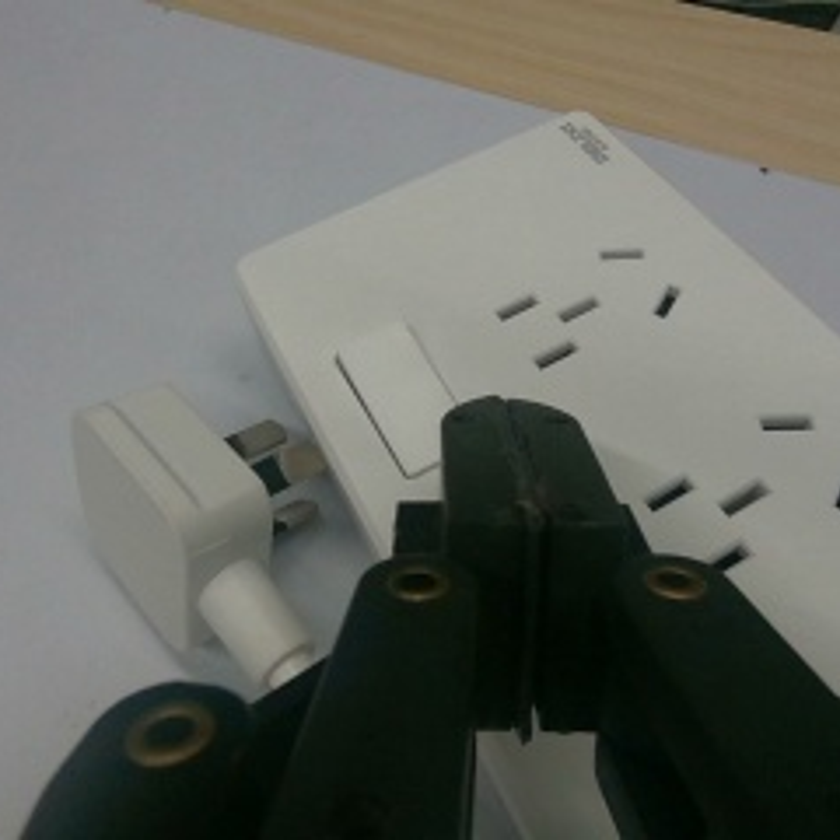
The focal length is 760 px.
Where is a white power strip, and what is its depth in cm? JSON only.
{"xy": [747, 351], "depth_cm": 12.8}
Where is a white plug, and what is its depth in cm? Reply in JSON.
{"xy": [169, 509], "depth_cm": 11.0}
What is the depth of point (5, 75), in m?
0.241
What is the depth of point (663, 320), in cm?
13.3
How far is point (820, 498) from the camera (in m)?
0.112
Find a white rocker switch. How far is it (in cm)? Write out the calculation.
Pixel: (397, 397)
Edge pixels: (369, 415), (435, 375)
Size in pixels = sqrt((435 - 369)**2 + (415 - 375)**2) = 77 px
Actual size ~ 1.3 cm
Distance from the camera = focal length * actual size / size in pixels = 760 * 1.3 / 77 = 12.8 cm
